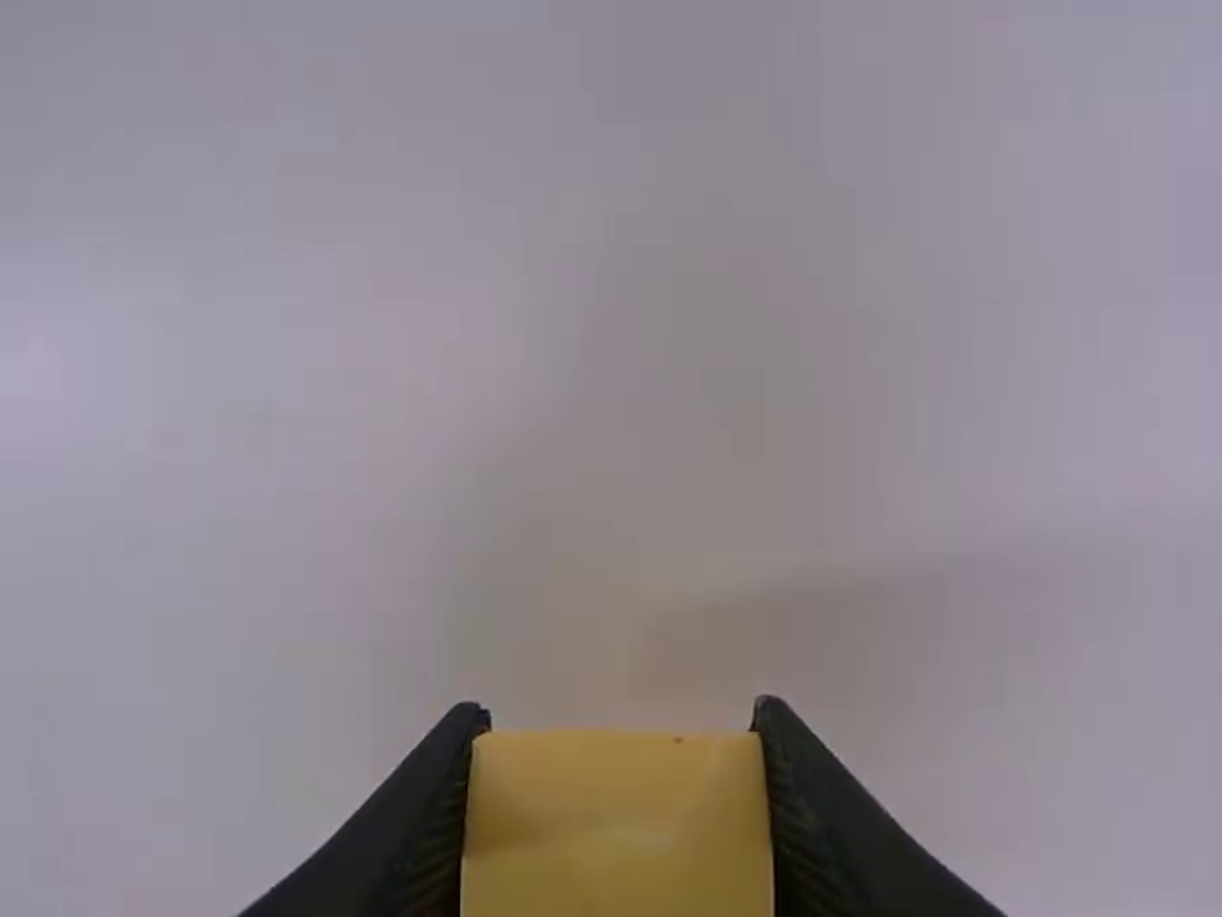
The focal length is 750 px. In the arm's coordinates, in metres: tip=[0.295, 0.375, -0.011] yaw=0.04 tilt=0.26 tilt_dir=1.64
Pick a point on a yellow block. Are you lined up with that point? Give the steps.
Yellow block: pixel (587, 822)
Spot straight below the gripper: (618, 742)
Gap right in the picture ≈ -0.003 m
Gap up in the picture ≈ 0.002 m
Picture right, in the arm's axes = (cos(yaw), sin(yaw)) = (cos(0.04), sin(0.04)) = (0.999, 0.040)
Picture up, in the arm's axes = (-sin(yaw), cos(yaw)) = (-0.040, 0.999)
Move = gap right * picture right + gap up * picture up = -0.003 * (0.999, 0.040) + 0.002 * (-0.040, 0.999) = (-0.003, 0.002) m
Goal = tip + move = (0.295, 0.375) + (-0.003, 0.002) = (0.292, 0.377) m
Length of the move = sqrt((-0.003)^2 + 0.002^2) = 0.004 m
Lined up (within 0.02 m)? 0.004 < 0.02, so yes
